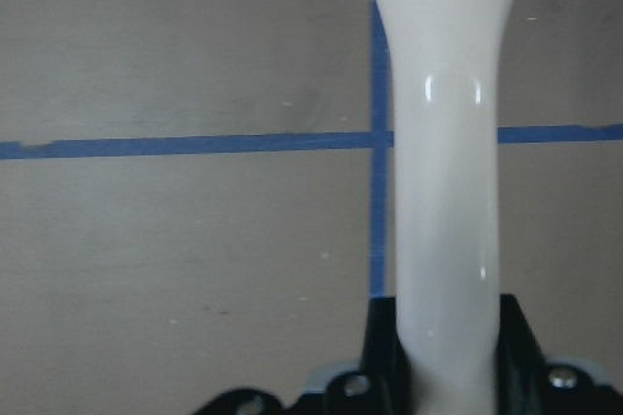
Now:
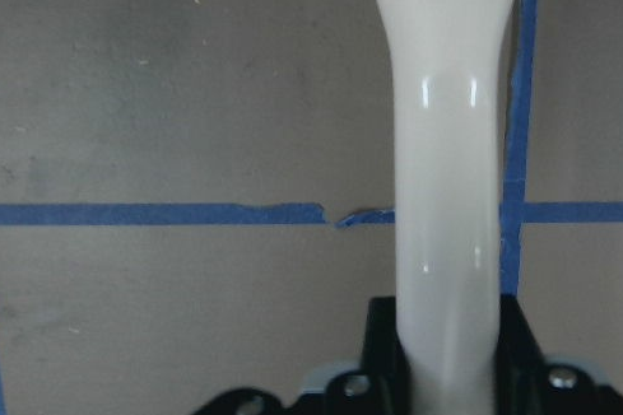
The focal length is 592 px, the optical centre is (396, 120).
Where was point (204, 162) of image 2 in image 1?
[561, 94]
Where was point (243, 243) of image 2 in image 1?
[579, 156]
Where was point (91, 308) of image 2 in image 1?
hidden
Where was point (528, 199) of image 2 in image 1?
out of view
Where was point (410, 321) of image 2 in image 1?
moved
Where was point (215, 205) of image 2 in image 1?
[564, 127]
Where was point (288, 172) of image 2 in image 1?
[620, 101]
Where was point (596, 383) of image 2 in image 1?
on the gripper
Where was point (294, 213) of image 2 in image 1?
[620, 131]
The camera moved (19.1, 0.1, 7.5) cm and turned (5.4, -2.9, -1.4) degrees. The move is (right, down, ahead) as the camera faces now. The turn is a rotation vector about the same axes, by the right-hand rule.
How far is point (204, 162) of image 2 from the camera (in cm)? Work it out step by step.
Same point in image 1: (561, 94)
Lens distortion: small
Corrected for the turn = (561, 94) rotated by (-5.4, 2.9, 1.4) degrees = (594, 154)
Shift in x = 594 - 204 = 390 px
Pixels from centre = 594 - 396 = 198 px
Depth = (focal length * move right - pixels from centre * move ahead) / shift = (592 * 19.1 - 198 * 7.5) / 390 = (11307.2 - 1485) / 390 = 9822.2 / 390 = 25.2 cm
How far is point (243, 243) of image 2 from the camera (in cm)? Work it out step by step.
Same point in image 1: (579, 156)
Lens distortion: small
Corrected for the turn = (579, 156) rotated by (-5.4, 2.9, 1.4) degrees = (613, 219)
Shift in x = 613 - 243 = 370 px
Pixels from centre = 613 - 396 = 217 px
Depth = (focal length * move right - pixels from centre * move ahead) / shift = (592 * 19.1 - 217 * 7.5) / 370 = (11307.2 - 1627.5) / 370 = 9679.7 / 370 = 26.2 cm
